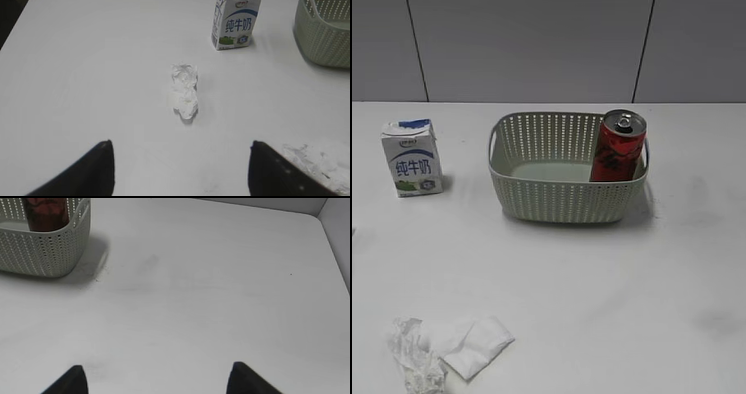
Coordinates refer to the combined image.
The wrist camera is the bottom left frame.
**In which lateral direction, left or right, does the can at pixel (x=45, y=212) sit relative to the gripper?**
left

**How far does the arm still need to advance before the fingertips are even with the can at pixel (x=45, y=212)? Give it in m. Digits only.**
0.308

